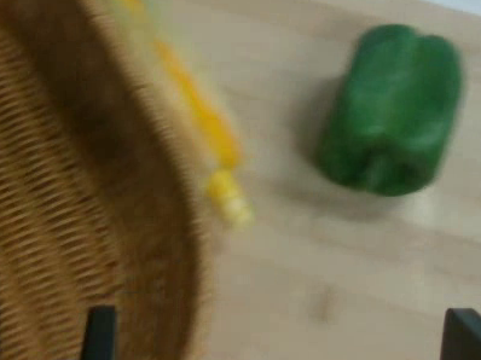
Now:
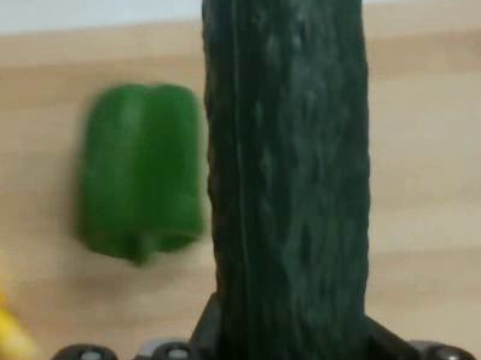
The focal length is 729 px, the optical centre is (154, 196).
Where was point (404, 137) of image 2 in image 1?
out of view
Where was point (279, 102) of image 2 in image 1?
out of view
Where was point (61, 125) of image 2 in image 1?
[318, 53]
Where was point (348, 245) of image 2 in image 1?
out of view
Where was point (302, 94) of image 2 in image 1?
out of view
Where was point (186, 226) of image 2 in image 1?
[424, 155]
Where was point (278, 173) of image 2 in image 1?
out of view
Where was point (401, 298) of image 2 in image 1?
out of view
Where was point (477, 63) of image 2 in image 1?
out of view
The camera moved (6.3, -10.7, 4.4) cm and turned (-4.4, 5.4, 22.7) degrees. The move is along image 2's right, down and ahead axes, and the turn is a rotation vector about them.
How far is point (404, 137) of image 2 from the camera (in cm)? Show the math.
Same point in image 1: out of view, so can't triangulate
Estimated depth ≈ 39.9 cm
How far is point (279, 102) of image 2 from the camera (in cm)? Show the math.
Same point in image 1: out of view, so can't triangulate
Estimated depth ≈ 13.0 cm
